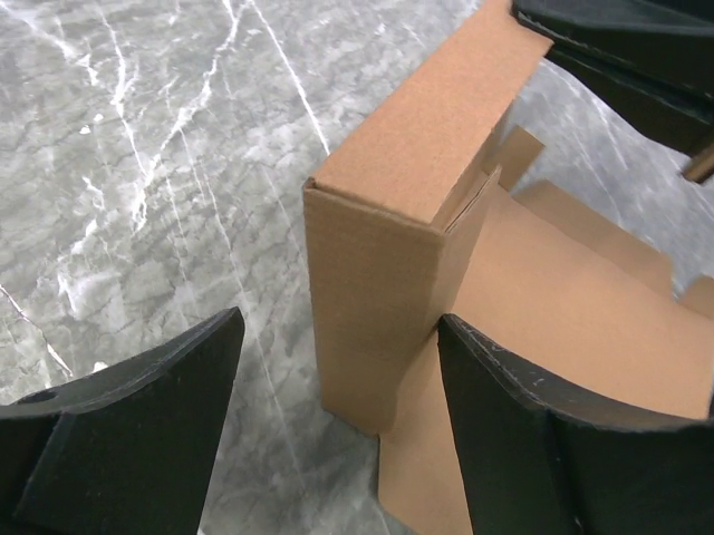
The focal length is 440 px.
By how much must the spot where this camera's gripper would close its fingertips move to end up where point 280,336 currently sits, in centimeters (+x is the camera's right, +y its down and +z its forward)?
(-3.0, 1.3, 5.7)

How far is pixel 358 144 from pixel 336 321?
2.12 inches

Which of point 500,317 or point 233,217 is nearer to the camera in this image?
point 233,217

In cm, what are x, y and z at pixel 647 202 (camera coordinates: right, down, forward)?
(24.8, -5.8, 36.7)

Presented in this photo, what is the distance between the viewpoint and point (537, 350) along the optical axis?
9.85 inches

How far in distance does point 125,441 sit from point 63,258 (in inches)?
5.67

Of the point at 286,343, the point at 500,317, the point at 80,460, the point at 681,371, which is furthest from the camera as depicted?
the point at 681,371

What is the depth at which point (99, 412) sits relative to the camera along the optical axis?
0.069 metres

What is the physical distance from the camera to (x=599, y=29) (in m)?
0.141

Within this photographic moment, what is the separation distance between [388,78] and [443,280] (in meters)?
0.245

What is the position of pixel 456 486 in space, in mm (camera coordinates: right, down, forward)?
(47, 101, 203)

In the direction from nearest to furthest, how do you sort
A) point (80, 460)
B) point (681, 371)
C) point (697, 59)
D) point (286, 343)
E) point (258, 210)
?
point (80, 460) → point (697, 59) → point (286, 343) → point (258, 210) → point (681, 371)

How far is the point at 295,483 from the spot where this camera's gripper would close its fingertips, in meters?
0.081

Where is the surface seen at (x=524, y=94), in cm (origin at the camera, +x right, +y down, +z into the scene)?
(14.5, -15.1, 37.1)

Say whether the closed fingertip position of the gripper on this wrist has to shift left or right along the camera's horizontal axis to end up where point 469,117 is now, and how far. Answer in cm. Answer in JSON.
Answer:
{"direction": "right", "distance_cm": 3.6}

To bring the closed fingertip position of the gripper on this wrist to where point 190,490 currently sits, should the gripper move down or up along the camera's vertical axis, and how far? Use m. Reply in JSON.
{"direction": "down", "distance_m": 0.037}

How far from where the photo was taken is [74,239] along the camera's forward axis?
19.2 centimetres

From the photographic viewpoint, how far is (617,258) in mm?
304

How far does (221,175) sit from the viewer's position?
23.2cm

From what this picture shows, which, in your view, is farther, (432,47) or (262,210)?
(432,47)

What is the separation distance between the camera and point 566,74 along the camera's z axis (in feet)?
1.353

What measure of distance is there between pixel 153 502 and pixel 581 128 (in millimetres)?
415

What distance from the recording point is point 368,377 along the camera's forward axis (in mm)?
155

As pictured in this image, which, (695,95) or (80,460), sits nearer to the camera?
(80,460)

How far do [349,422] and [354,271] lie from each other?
0.371 ft

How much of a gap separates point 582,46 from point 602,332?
0.608ft

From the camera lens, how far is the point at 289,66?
285mm
